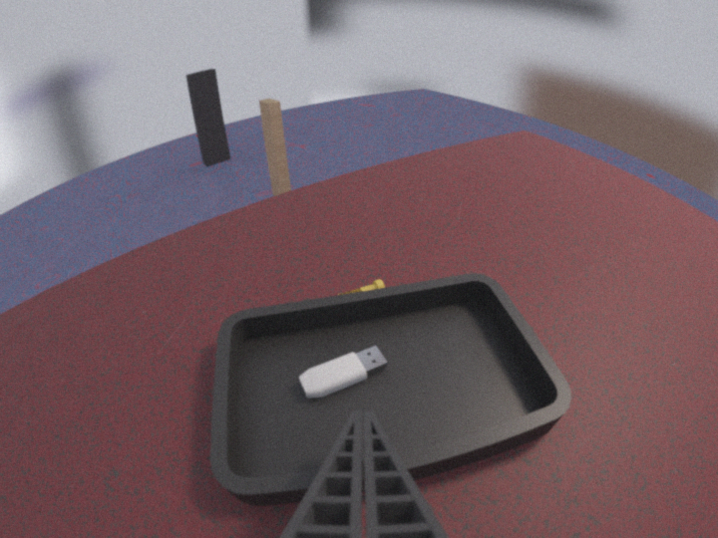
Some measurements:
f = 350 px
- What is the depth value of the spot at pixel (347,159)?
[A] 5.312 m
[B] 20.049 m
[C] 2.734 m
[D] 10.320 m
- [C]
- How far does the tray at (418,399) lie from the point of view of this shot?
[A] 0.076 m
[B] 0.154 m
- [B]
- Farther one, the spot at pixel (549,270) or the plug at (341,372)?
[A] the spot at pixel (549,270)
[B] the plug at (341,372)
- [A]
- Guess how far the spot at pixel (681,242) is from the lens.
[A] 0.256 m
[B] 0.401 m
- [A]
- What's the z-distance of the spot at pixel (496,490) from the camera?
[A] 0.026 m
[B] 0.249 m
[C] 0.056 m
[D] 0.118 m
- [D]
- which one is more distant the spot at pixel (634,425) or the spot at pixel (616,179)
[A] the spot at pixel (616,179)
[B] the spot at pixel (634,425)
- [A]
